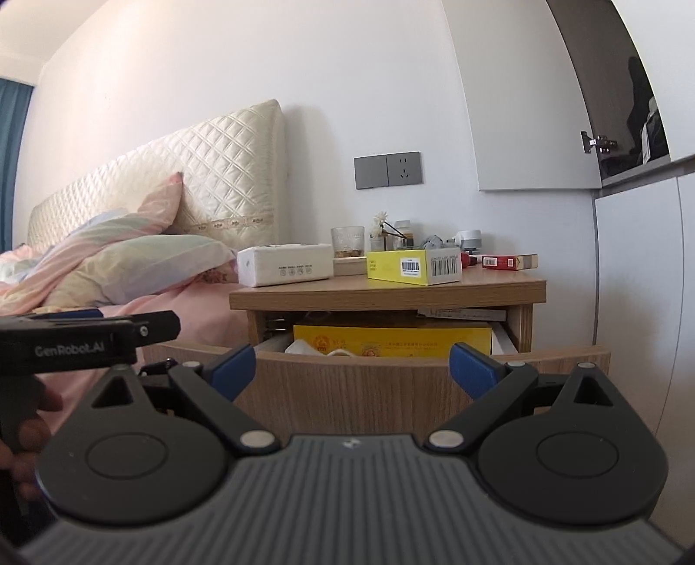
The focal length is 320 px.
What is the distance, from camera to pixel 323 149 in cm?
83.6

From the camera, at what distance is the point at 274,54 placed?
846 mm

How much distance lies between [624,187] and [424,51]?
63.5 centimetres

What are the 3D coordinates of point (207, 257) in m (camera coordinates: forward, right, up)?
(0.560, -0.271, 0.020)

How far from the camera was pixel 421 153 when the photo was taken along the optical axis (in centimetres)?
77.4

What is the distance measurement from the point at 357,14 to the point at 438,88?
1.228ft

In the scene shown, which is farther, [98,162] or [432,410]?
[98,162]

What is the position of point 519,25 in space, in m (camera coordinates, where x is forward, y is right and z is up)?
(0.631, 0.474, 0.694)

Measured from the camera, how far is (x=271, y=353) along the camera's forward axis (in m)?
0.231

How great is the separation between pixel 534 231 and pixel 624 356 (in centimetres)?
38.7

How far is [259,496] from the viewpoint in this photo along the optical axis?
4.2 centimetres

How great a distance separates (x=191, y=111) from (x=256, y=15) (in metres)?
0.422

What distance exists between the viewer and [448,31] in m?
0.714

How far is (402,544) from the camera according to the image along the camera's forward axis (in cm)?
3.3

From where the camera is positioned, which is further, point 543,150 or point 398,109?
point 398,109

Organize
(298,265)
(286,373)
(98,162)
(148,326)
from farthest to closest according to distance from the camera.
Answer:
(98,162) → (298,265) → (286,373) → (148,326)

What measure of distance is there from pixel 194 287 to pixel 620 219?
2.987 ft

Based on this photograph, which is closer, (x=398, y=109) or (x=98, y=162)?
(x=398, y=109)

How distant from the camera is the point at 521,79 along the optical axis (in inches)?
25.92

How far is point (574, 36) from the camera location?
0.584 m

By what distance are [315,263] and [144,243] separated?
0.319 metres

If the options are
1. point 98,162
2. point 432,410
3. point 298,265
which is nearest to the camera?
point 432,410

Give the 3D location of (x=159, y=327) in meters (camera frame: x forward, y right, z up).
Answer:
(0.163, -0.113, -0.034)
